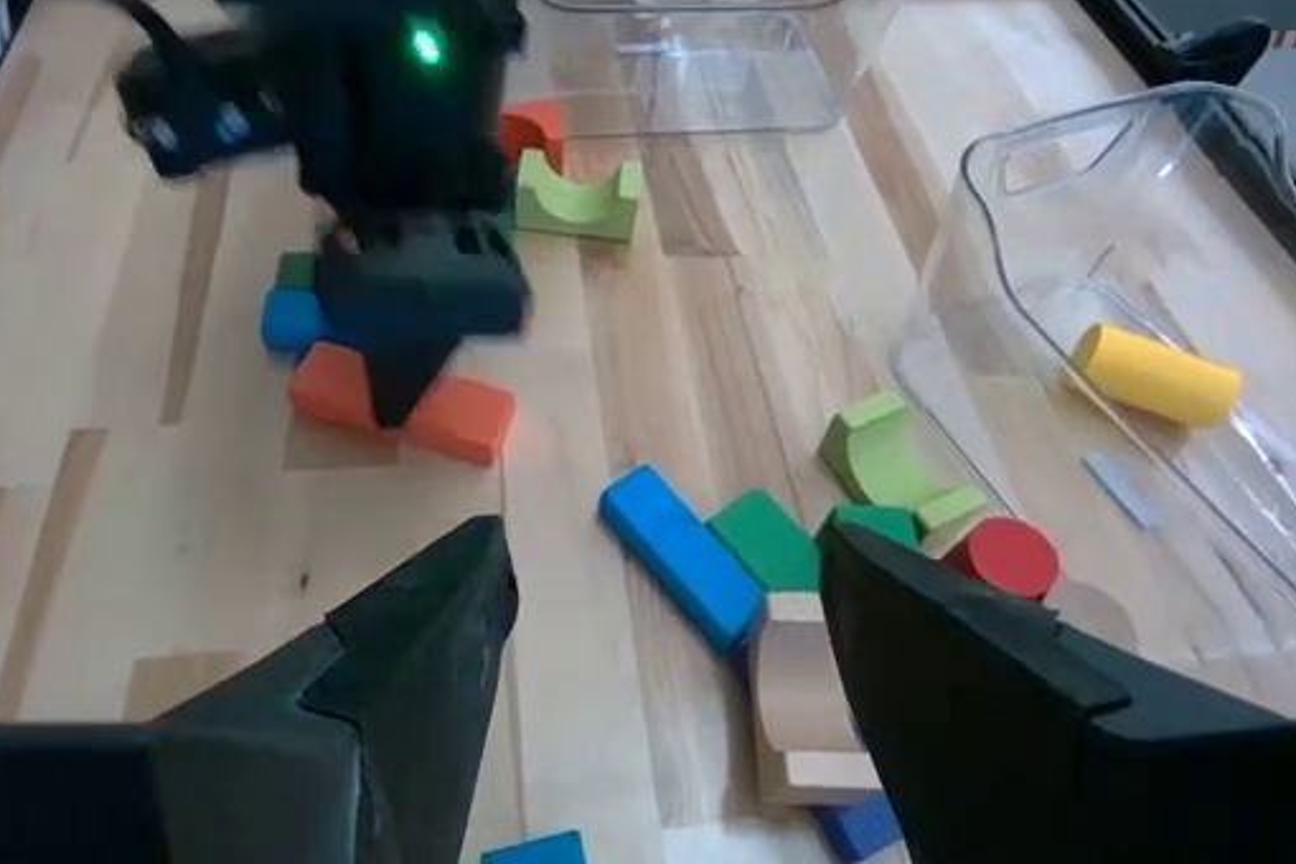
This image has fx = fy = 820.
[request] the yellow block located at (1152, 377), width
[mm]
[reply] 30
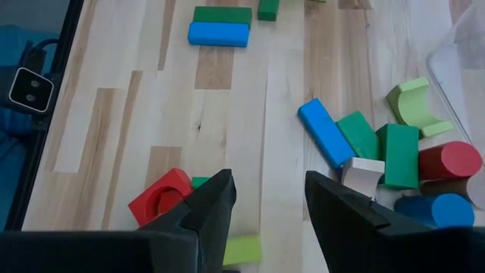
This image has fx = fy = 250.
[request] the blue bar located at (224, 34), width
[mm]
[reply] 28
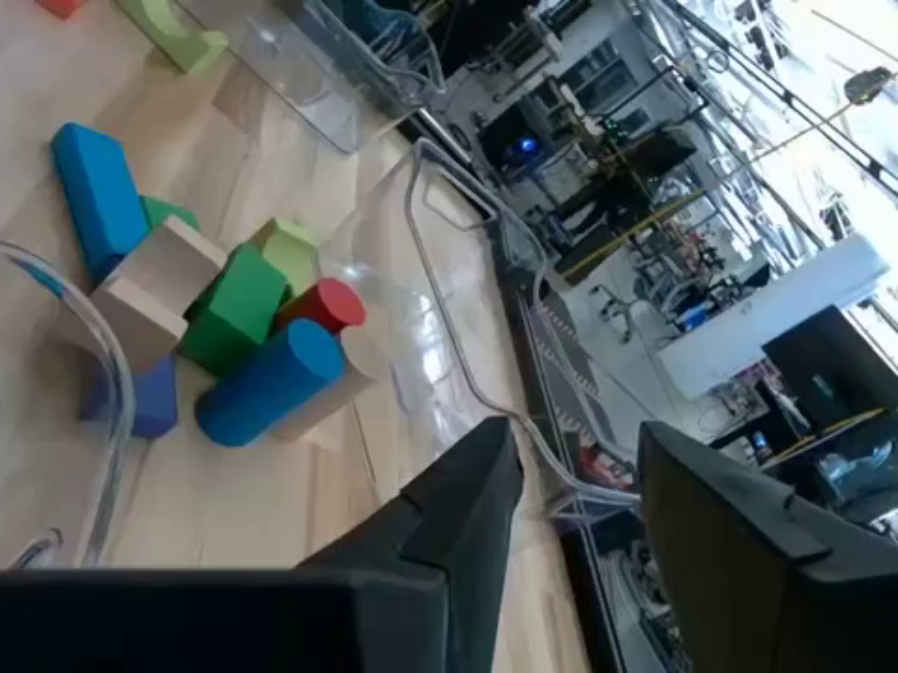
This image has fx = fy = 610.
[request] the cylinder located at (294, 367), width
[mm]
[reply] 28
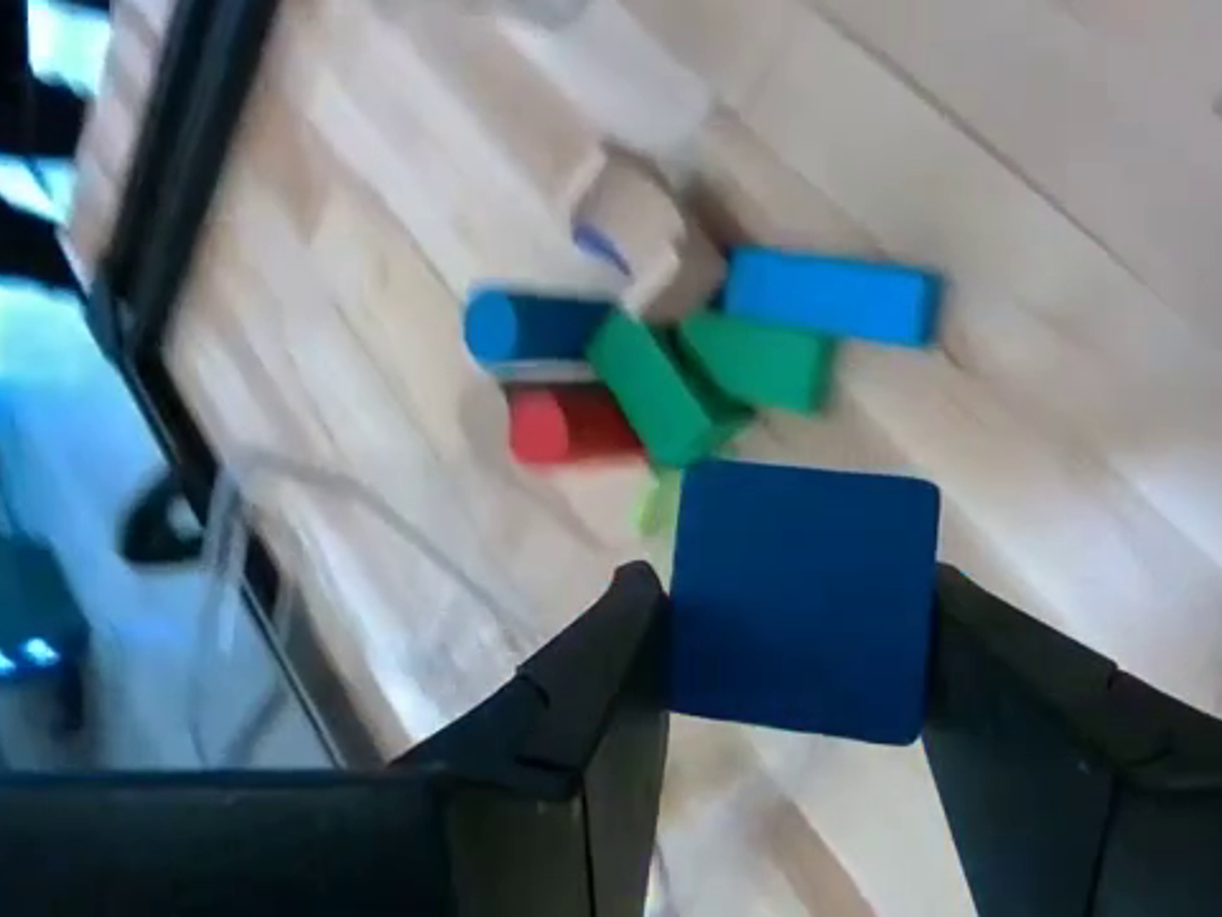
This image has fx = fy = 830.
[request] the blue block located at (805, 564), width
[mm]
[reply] 30
